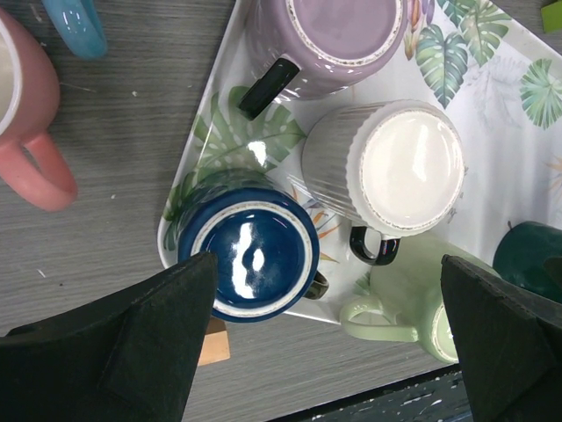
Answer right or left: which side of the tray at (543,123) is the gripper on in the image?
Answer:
left
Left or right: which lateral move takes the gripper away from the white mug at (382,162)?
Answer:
left
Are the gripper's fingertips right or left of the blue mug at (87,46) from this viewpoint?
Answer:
right
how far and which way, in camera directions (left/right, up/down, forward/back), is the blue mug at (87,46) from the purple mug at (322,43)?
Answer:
left 10.9 centimetres, then down 1.4 centimetres, then back 3.1 centimetres
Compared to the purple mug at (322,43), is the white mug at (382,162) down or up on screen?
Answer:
down
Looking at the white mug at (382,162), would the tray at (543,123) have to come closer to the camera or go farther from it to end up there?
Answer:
closer
